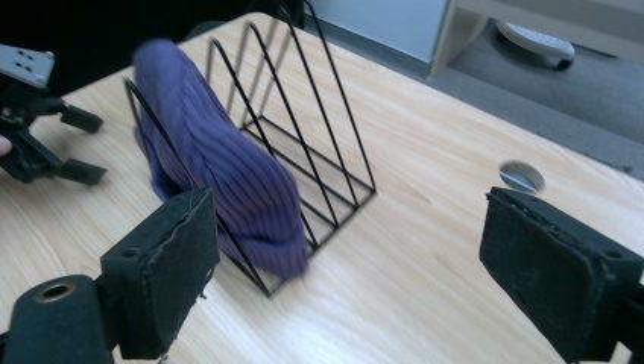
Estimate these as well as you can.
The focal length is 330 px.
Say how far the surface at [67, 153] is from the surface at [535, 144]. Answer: 57.9 centimetres
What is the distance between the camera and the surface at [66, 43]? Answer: 124.1 centimetres
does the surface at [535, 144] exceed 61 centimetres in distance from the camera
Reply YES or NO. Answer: NO
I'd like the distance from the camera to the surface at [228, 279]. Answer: 30.0 centimetres
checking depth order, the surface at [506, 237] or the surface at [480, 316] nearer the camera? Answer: The surface at [506, 237]
